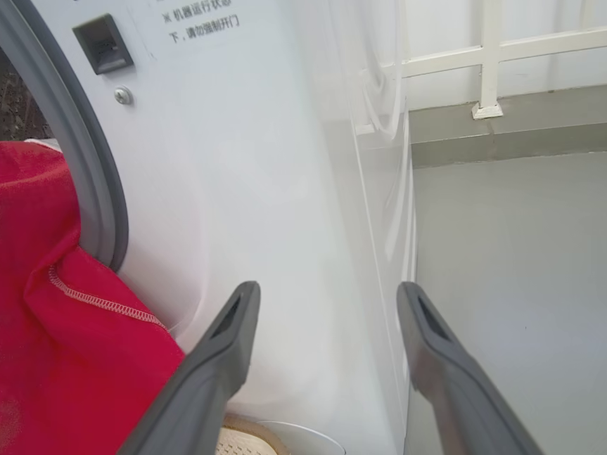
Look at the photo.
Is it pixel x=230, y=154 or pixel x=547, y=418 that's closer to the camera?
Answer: Pixel x=230, y=154.
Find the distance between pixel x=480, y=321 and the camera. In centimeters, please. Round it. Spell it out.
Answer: Fifty-three centimetres.
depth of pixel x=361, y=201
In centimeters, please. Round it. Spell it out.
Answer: Twenty centimetres.
